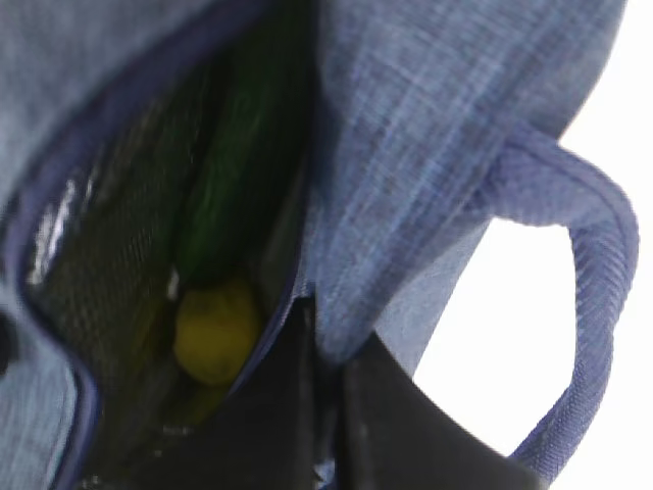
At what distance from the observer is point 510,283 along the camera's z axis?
0.27m

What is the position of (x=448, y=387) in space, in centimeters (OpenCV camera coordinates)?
(7.0, 9.4, 29.4)

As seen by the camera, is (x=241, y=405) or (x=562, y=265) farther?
(x=562, y=265)

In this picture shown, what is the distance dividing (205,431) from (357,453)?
2.1 centimetres

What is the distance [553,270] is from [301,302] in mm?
196

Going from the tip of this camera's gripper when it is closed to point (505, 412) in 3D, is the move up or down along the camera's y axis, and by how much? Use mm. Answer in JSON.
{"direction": "down", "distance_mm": 79}

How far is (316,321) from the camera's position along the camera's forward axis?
0.10 metres

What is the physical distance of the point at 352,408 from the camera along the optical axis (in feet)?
0.24

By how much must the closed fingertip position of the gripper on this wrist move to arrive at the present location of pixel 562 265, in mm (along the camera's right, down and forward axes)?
(123, -5, 141)

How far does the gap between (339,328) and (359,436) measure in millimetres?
36

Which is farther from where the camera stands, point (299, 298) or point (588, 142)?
point (588, 142)

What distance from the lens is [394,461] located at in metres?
0.06

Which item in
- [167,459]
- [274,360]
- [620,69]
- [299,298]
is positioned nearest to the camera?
[167,459]

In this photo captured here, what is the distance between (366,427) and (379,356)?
0.068ft

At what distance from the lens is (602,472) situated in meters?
0.27

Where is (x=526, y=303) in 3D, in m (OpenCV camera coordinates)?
(0.107, 0.042, 0.272)

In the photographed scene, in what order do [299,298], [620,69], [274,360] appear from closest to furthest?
1. [274,360]
2. [299,298]
3. [620,69]

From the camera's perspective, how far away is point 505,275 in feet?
0.90

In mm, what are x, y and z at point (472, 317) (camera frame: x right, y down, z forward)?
(82, 52, 284)

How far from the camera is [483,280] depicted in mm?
279

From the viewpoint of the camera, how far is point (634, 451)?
25.8cm

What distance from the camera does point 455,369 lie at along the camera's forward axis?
0.29m

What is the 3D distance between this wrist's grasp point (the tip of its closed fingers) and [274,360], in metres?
0.03

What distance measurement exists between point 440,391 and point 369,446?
25.0cm

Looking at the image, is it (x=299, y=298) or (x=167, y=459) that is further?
(x=299, y=298)

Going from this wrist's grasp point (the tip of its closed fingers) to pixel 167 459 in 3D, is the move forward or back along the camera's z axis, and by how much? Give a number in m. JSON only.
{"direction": "back", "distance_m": 0.060}

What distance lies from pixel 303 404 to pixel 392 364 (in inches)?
0.75
